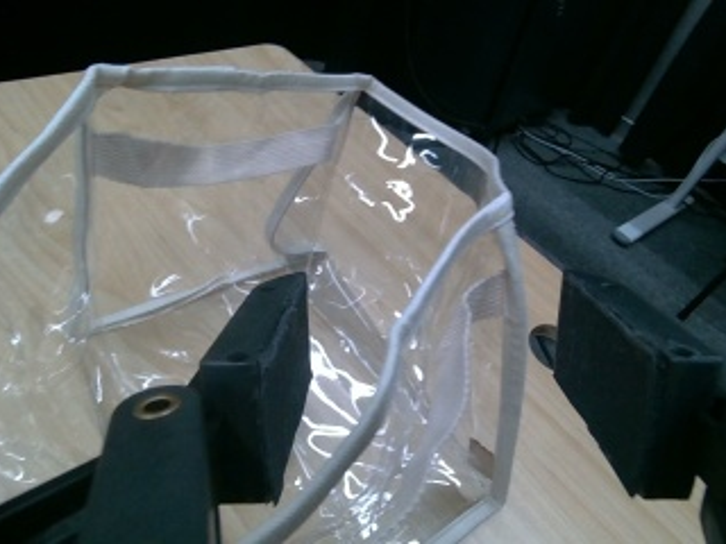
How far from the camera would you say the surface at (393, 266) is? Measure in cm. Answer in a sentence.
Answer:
The picture puts the surface at (393, 266) at a depth of 43 cm.
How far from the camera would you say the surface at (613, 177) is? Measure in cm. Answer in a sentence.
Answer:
The picture puts the surface at (613, 177) at a depth of 178 cm.
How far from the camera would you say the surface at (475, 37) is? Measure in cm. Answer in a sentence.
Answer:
The picture puts the surface at (475, 37) at a depth of 147 cm.
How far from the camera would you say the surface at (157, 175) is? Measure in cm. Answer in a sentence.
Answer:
The picture puts the surface at (157, 175) at a depth of 25 cm.
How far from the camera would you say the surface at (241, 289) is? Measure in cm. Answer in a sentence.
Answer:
The picture puts the surface at (241, 289) at a depth of 39 cm.
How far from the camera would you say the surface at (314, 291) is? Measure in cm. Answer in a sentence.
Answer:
The picture puts the surface at (314, 291) at a depth of 40 cm.
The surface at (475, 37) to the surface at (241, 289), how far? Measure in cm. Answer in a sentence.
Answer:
In the real scene, the surface at (475, 37) and the surface at (241, 289) are separated by 137 cm, point to point.
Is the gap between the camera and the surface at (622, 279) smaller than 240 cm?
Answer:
Yes.
